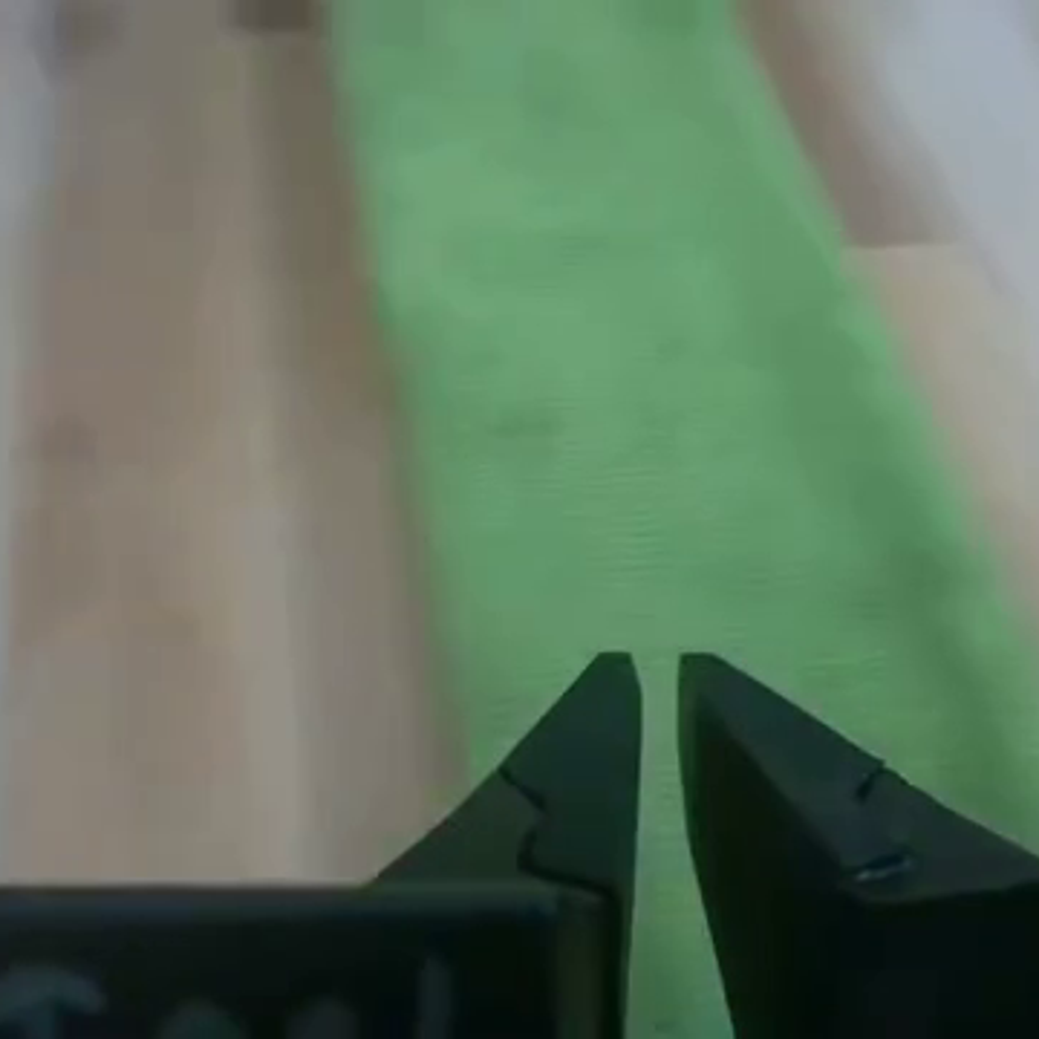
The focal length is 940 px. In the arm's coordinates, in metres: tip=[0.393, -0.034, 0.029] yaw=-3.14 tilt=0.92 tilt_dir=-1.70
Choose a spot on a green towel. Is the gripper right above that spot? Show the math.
Green towel: at (688, 494)
Going straight down, the gripper lands at: (585, 789)
Offset right in the image: about 0.020 m
Offset up in the image: about 0.057 m
Image right, in the arm's axes = (cos(yaw), sin(yaw)) = (cos(-3.14), sin(-3.14)) = (-1.000, -0.002)
Image up, in the arm's axes = (-sin(yaw), cos(yaw)) = (0.002, -1.000)
Move = offset right * image right + offset up * image up = 0.020 * (-1.000, -0.002) + 0.057 * (0.002, -1.000) = (-0.020, -0.057) m
Goal = tip + move = (0.393, -0.034) + (-0.020, -0.057) = (0.373, -0.091) m
Distance to move = sqrt((-0.020)^2 + (-0.057)^2) = 0.060 m
Lined up (within 0.02 m)? 0.060 >= 0.02, so no
